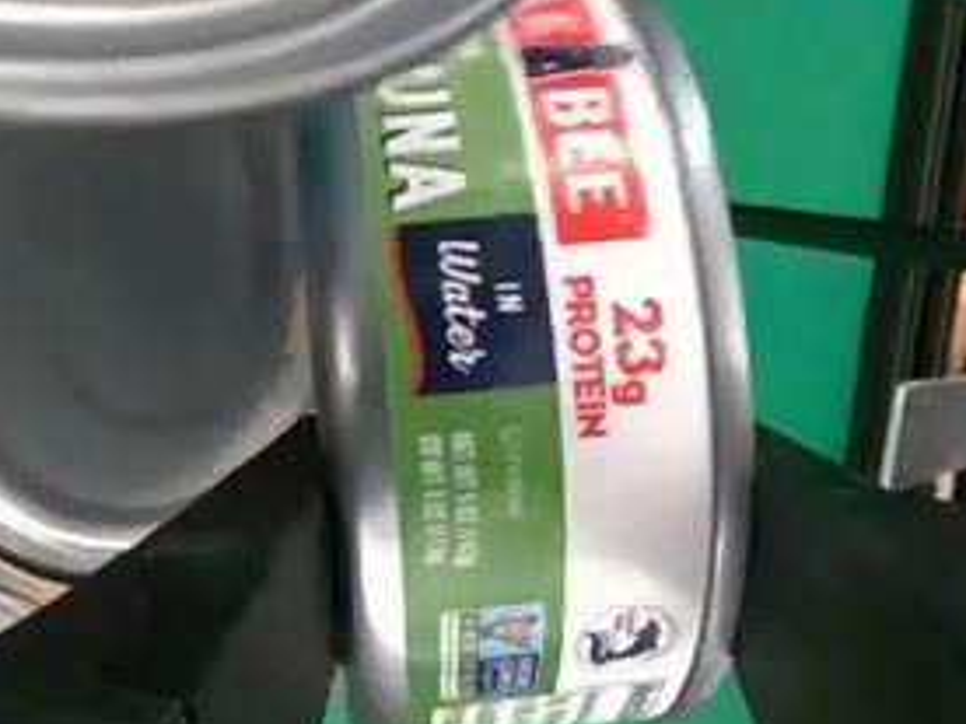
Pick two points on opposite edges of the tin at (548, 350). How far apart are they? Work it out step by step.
Real size ≈ 3.3 cm
Edge pixels: (320, 374), (741, 330)
Size in the image = √((741 - 320)² + (374 - 330)²) = 423 px
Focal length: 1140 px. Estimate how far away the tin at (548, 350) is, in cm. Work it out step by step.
Distance from the camera = focal length · real size / size in the image = 1140 · 3.3 / 423 = 8.9 cm
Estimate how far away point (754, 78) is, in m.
0.405
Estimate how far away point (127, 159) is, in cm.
14.2
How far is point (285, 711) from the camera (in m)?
0.076
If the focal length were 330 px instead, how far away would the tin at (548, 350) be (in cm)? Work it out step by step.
Distance from the camera = focal length · real size / size in the image = 330 · 3.3 / 423 = 2.6 cm
